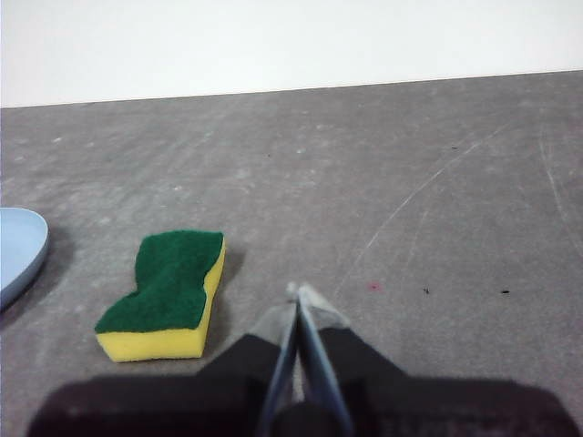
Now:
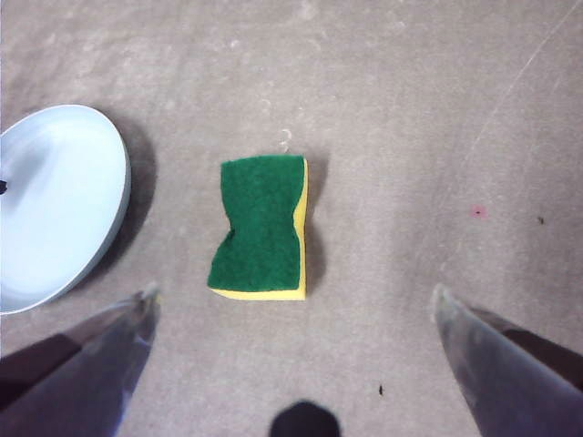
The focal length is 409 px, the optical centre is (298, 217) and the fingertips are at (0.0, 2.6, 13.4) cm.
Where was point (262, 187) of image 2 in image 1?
[180, 249]
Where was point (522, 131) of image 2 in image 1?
[404, 238]
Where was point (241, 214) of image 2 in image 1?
[153, 272]
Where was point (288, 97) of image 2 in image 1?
[216, 217]
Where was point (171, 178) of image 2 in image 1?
[84, 269]
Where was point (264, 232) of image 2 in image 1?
[173, 281]
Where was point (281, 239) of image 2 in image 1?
[188, 290]
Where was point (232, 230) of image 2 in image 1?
[138, 291]
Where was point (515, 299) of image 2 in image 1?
[412, 349]
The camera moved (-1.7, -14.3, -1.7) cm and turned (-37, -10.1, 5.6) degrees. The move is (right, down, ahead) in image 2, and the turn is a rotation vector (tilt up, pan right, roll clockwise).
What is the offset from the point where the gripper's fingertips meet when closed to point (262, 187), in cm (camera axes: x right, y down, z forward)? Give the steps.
Same point in image 1: (180, 249)
Lens distortion: small
Corrected for the turn = (180, 249) rotated by (37, 10.1, -5.6) degrees = (234, -29)
Parallax in y = -29 - 187 = -216 px
Pixels from centre = -29 - 217 = -246 px
Depth = (focal length · move down - pixels from centre · move ahead) / parallax = (409 · (-14.3) - (-246) · (-1.7)) / (-216) = (-5848.7 - 418.2) / (-216) = -6266.9 / (-216) = 29.0 cm
Right of the camera = (x - centre x) · depth / focal length = (262 - 298) · 29.0 / 409 = -2.6 cm
Down from the camera = (y - centre y) · depth / focal length = (187 - 217) · 29.0 / 409 = -2.1 cm
From the fingertips = (right, down, depth) - fingertips = (-2.6, -2.1, 29.0) - (0.0, 2.6, 13.4) = (-2.6, -4.7, 15.6) cm
Would the fingertips close on that exact spot? no
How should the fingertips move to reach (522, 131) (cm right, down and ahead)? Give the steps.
Same point in image 1: (404, 238)
Lens distortion: small
Corrected for the turn = (404, 238) rotated by (37, 10.1, -5.6) degrees = (509, -90)
Parallax in y = -90 - 131 = -221 px
Pixels from centre = -90 - 217 = -307 px
Depth = (focal length · move down - pixels from centre · move ahead) / parallax = (409 · (-14.3) - (-307) · (-1.7)) / (-221) = (-5848.7 - 521.9) / (-221) = -6370.6 / (-221) = 28.8 cm
Right of the camera ≈ 15.6 cm
Down from the camera ≈ -6.0 cm
From the fingertips = (right, down, depth) - fingertips = (15.6, -6.0, 28.8) - (0.0, 2.6, 13.4) = (15.6, -8.6, 15.4) cm
Would the fingertips close on that exact spot? no
